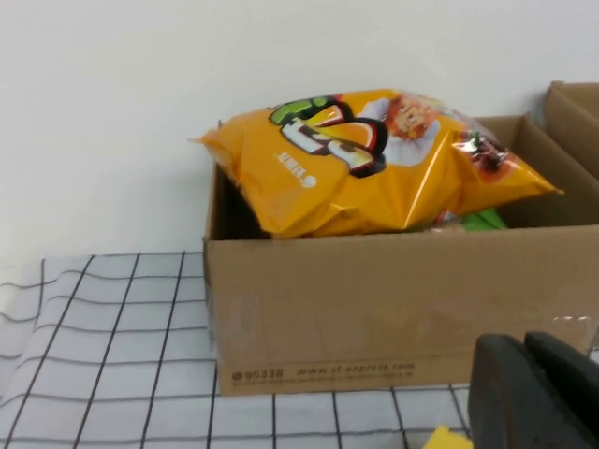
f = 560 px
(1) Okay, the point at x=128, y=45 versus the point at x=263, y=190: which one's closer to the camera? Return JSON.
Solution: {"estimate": "point at x=263, y=190"}
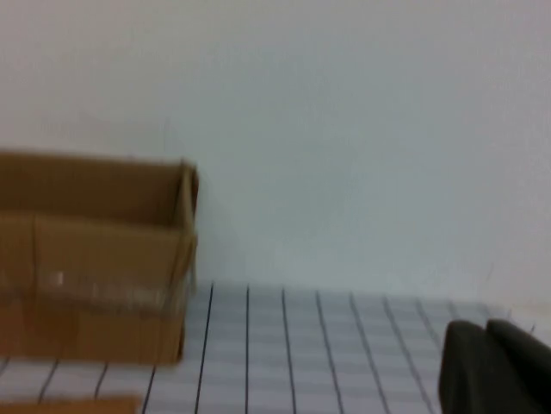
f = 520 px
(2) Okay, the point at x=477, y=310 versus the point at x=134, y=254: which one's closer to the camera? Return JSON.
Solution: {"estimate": "point at x=134, y=254"}
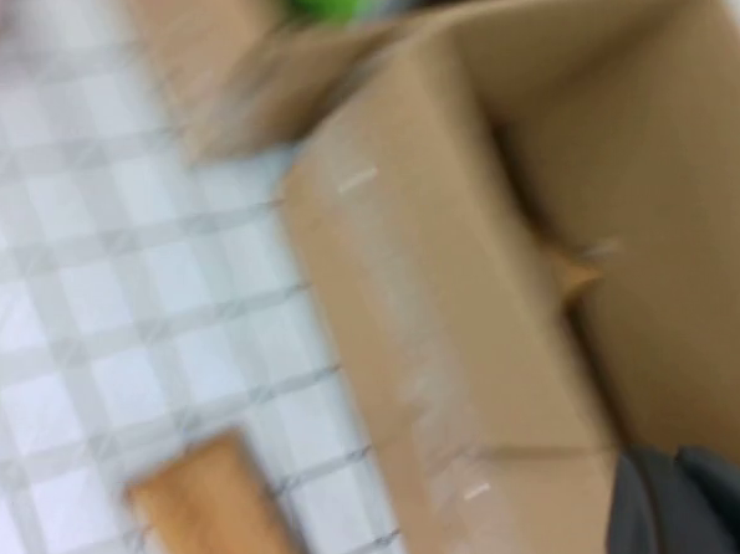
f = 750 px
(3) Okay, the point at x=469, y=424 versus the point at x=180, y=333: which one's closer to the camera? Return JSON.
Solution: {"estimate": "point at x=469, y=424"}
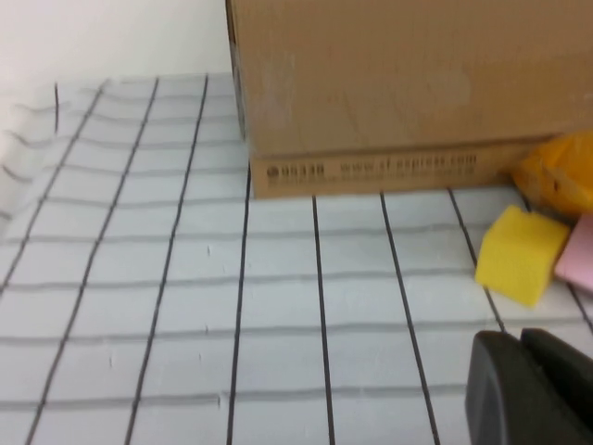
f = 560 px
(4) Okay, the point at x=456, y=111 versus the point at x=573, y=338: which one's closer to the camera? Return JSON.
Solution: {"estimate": "point at x=573, y=338"}
